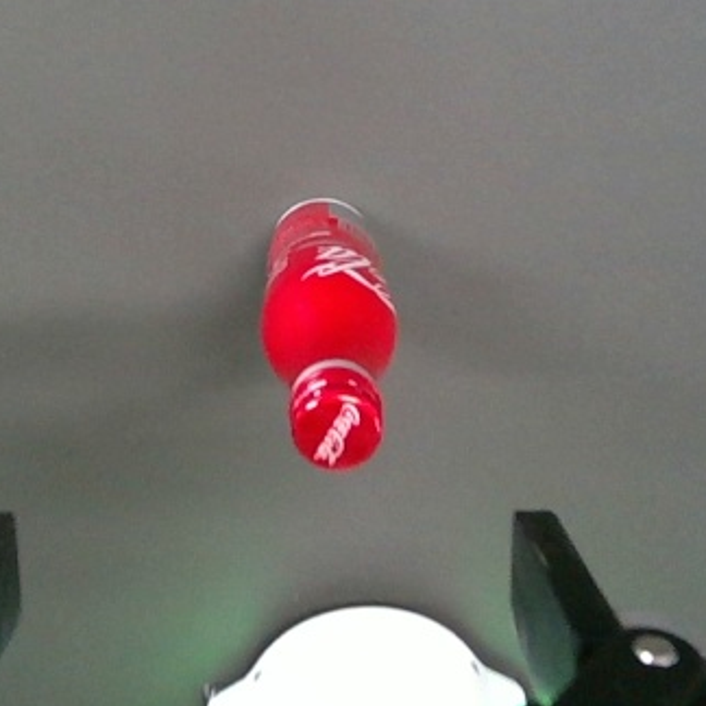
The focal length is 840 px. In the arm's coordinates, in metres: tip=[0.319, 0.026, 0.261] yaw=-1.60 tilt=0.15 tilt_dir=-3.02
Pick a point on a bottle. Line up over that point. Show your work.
Bottle: at (330, 312)
Going straight down, the gripper lands at: (278, 199)
Gap right in the image ≈ 0.019 m
Gap up in the image ≈ -0.010 m
Image right, in the arm's axes = (cos(yaw), sin(yaw)) = (cos(-1.60), sin(-1.60)) = (-0.029, -1.000)
Image up, in the arm's axes = (-sin(yaw), cos(yaw)) = (1.000, -0.029)
Move = gap right · image right + gap up · image up = 0.019 · (-0.029, -1.000) + (-0.010) · (1.000, -0.029) = (-0.011, -0.019) m
Target = tip + move = (0.319, 0.026) + (-0.011, -0.019) = (0.308, 0.007) m
Length of the move = √((-0.011)² + (-0.019)²) = 0.022 m
Already lined up (within 0.02 m)? 0.022 ≥ 0.02, so no
